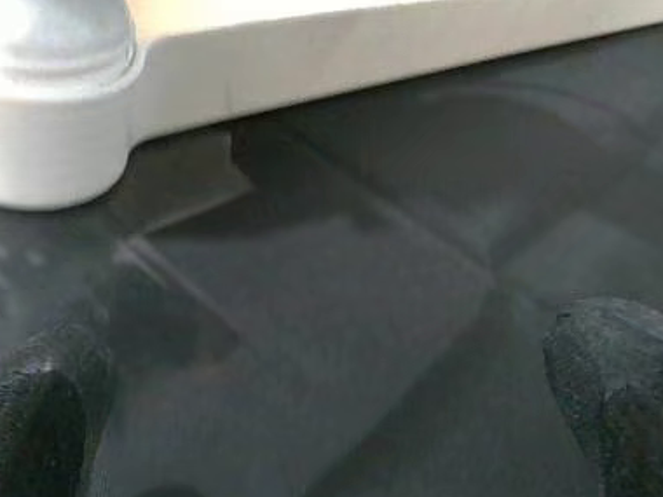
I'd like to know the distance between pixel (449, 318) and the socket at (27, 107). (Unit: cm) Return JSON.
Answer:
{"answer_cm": 12.4}
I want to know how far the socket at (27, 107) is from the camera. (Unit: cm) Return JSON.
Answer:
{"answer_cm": 16.3}
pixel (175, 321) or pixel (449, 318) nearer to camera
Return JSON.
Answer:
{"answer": "pixel (175, 321)"}
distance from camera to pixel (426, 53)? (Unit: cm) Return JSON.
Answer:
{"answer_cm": 29.1}
